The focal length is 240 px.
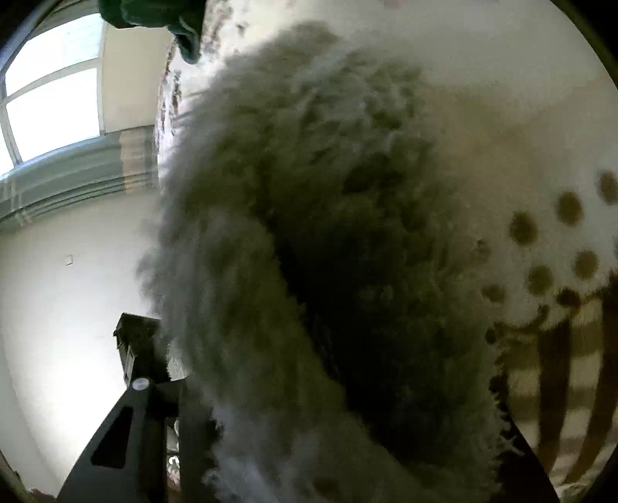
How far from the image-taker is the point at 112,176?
1490 mm

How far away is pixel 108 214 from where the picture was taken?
1756 mm

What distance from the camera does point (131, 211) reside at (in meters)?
1.92

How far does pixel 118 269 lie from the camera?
1.71 meters

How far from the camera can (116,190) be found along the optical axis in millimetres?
1655

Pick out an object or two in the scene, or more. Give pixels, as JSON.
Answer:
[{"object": "green garment", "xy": [162, 16]}, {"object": "window", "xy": [50, 104]}]

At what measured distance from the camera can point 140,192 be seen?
201.0 centimetres

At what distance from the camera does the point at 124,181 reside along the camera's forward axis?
1.64m
